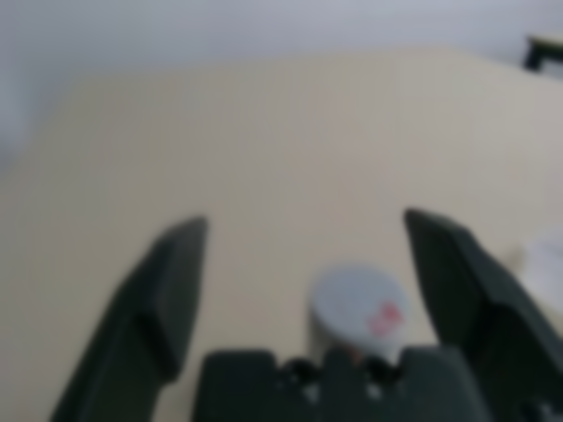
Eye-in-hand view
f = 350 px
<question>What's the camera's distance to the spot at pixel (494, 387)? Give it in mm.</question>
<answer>75mm</answer>
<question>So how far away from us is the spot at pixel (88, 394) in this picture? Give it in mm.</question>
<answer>61mm</answer>
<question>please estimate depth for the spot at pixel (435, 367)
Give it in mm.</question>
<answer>60mm</answer>
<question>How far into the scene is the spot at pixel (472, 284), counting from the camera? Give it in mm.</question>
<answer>80mm</answer>
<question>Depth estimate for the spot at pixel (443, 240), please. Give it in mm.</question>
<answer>95mm</answer>
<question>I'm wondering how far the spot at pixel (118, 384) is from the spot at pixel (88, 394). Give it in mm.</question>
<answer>9mm</answer>
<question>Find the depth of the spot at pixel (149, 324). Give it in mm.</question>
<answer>78mm</answer>
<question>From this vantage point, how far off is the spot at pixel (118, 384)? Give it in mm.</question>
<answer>70mm</answer>
